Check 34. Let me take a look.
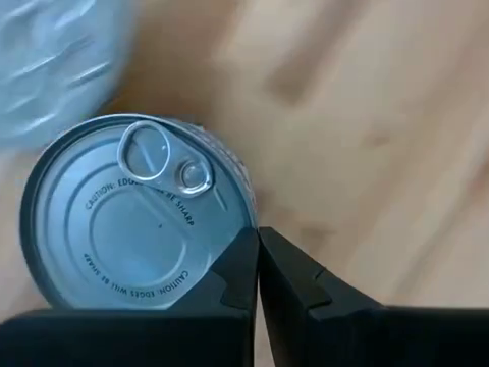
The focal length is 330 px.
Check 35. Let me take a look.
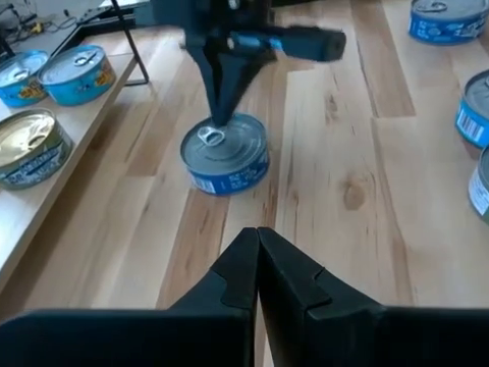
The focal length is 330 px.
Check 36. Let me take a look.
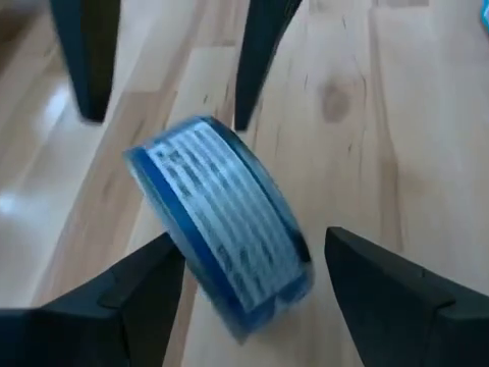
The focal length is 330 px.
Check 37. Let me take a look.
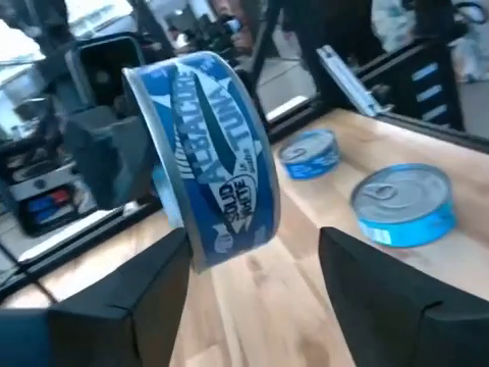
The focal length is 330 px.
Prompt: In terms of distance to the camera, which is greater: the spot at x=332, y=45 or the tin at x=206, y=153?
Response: That would be the spot at x=332, y=45.

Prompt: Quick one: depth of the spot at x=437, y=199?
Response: Close to 28.1cm.

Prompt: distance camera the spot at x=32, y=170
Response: Somewhere near 19.4cm.

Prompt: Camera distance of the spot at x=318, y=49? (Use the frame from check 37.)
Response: I'd estimate 56.8cm.

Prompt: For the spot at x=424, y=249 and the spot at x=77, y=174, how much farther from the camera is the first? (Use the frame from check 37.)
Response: Something like 8.1cm.

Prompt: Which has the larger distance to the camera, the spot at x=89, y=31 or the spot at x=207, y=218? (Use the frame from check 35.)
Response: The spot at x=89, y=31.

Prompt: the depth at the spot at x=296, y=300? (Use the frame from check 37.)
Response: 29.7cm from the camera.

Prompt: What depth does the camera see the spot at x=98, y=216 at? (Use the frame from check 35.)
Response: The depth is 32.5cm.

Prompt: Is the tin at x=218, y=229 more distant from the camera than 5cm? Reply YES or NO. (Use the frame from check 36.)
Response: YES.

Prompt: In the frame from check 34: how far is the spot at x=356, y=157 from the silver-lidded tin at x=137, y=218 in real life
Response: Just about 10.1cm.

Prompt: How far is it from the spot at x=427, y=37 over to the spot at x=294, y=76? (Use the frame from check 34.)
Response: Estimated: 6.1cm.

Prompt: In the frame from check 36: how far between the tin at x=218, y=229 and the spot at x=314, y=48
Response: My estimate is 19.7cm.

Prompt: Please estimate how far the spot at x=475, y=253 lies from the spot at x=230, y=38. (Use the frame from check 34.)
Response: Close to 15.8cm.

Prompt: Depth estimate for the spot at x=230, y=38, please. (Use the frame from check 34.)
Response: Roughly 13.9cm from the viewpoint.

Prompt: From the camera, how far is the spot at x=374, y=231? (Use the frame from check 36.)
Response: Approximately 16.7cm.

